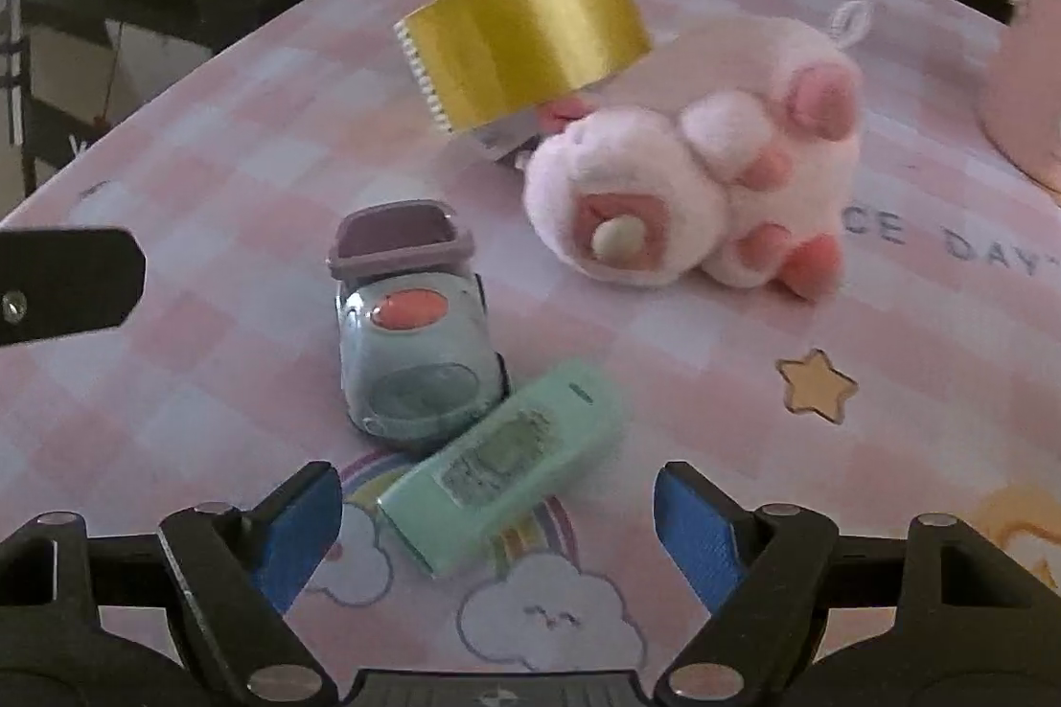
Someone behind the camera is looking at the plush pig. Which way should they turn their head to see the tape roll, right or left? left
Suppose someone at the camera is told the plush pig is rightward of the tape roll. Were they told the truth? yes
